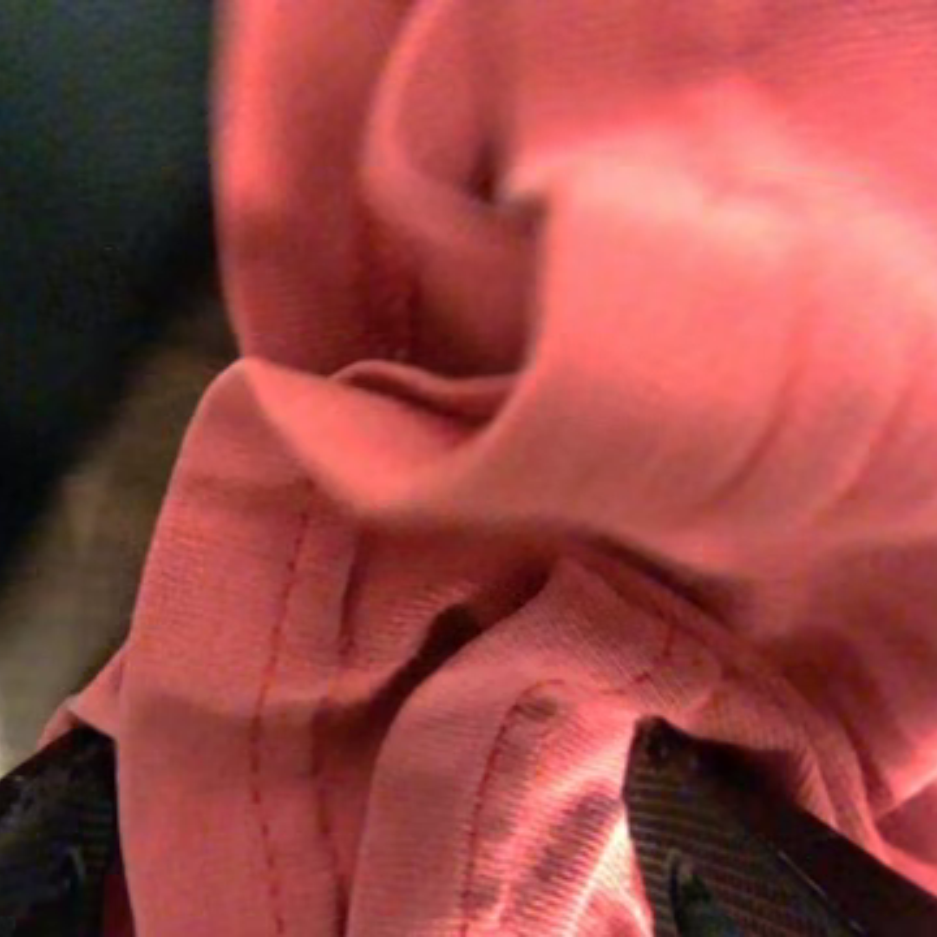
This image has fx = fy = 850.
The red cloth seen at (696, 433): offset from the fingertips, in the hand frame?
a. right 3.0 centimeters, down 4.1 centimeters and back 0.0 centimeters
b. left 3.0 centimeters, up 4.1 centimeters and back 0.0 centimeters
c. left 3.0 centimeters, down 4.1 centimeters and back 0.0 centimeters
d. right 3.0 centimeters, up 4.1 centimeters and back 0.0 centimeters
d
